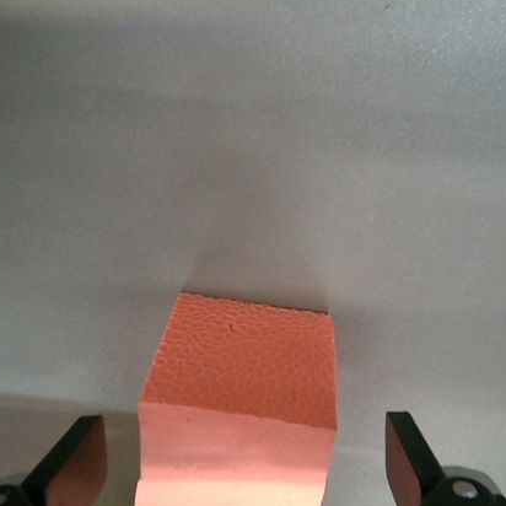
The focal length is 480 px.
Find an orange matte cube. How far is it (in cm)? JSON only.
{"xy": [238, 412], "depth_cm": 13.1}
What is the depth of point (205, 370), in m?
0.144
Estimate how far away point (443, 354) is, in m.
0.195
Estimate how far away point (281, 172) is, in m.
0.164
